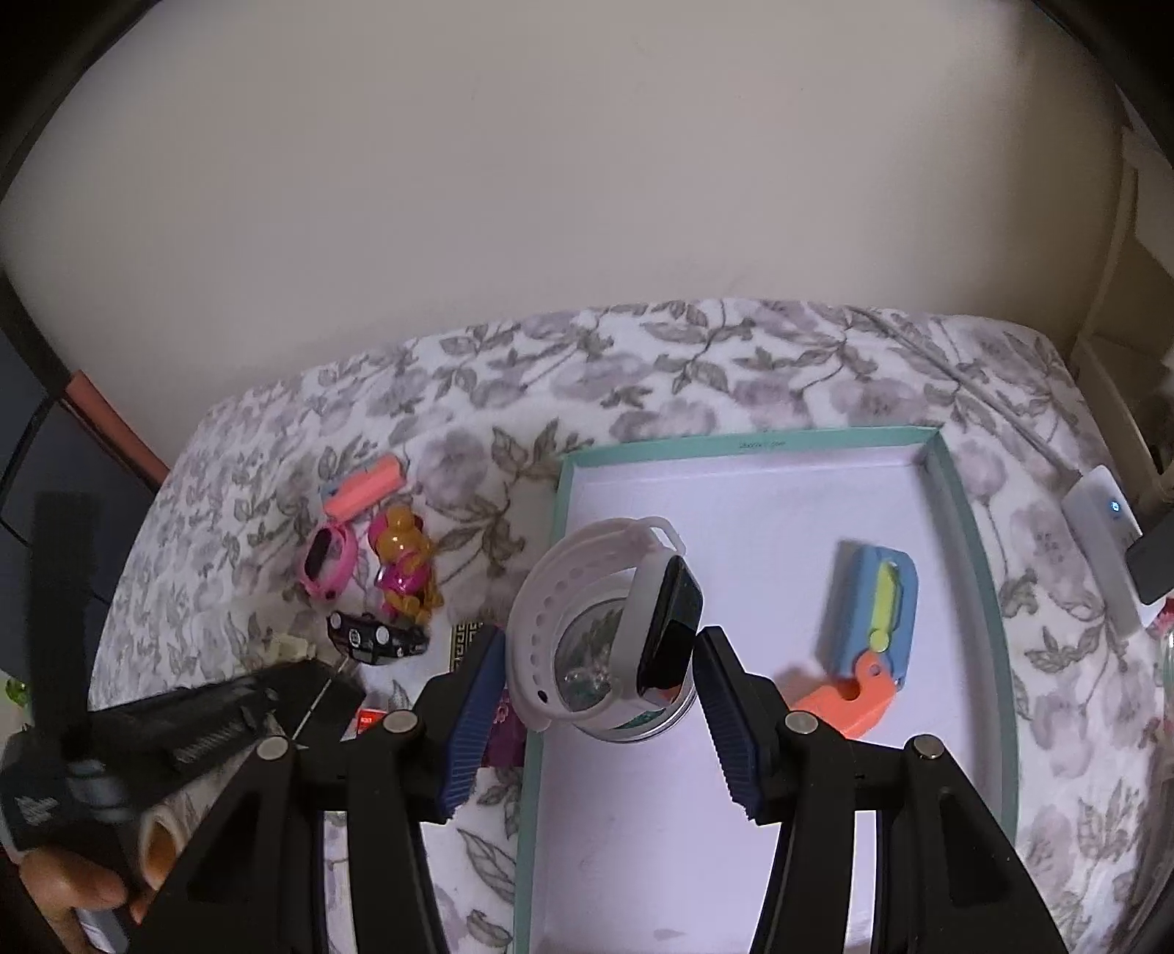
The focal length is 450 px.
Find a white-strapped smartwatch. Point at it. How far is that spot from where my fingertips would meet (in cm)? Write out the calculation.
Where the fingertips would meet: at (599, 642), depth ≈ 12.9 cm
White-strapped smartwatch: at (621, 634), depth ≈ 10.2 cm
Ahead = object depth - fingertip depth = 10.2 - 12.9 = -2.7 cm
Right of the fingertips ≈ 0.5 cm
Down from the fingertips ≈ -1.0 cm
Straight-line distance = sqrt(ahead^2 + right^2 + down^2) = sqrt((-2.7)^2 + 0.5^2 + (-1.0)^2) = 2.9 cm
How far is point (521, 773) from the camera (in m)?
0.205
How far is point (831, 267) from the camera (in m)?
0.323
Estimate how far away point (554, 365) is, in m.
0.362
